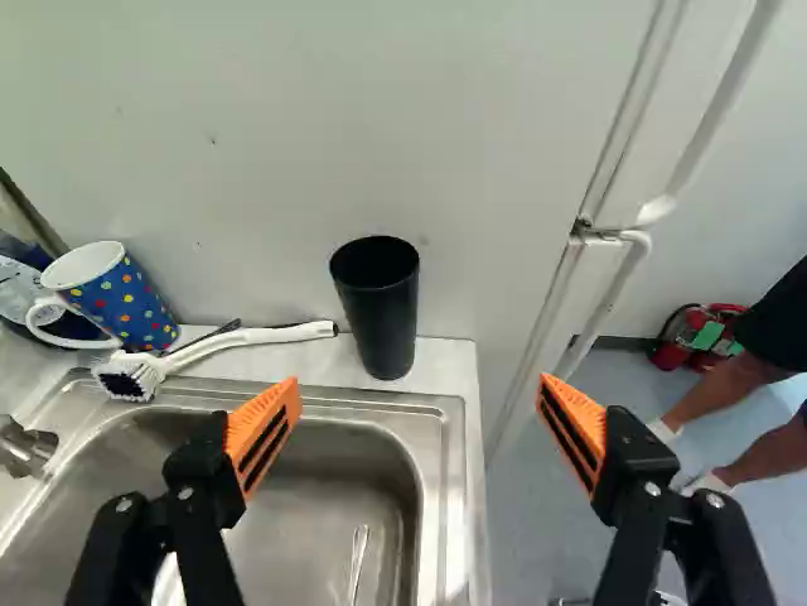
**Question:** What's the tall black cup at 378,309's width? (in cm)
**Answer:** 7cm

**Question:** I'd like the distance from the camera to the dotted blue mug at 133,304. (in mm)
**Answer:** 375mm

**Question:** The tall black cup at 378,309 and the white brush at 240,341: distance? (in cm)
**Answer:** 26cm

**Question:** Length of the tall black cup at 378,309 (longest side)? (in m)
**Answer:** 0.18m

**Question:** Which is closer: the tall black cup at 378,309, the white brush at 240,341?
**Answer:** the tall black cup

